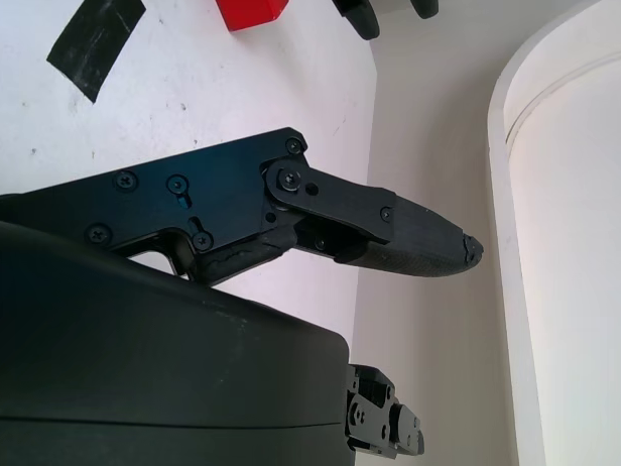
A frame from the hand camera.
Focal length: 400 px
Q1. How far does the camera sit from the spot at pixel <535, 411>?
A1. 40.4 cm

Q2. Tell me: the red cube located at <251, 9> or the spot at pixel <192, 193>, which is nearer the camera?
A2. the spot at pixel <192, 193>

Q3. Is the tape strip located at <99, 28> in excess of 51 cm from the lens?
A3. no

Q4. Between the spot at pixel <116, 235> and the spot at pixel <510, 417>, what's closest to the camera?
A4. the spot at pixel <116, 235>

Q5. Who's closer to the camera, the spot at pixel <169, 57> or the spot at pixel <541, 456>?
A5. the spot at pixel <169, 57>

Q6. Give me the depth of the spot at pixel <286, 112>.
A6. 44.6 cm

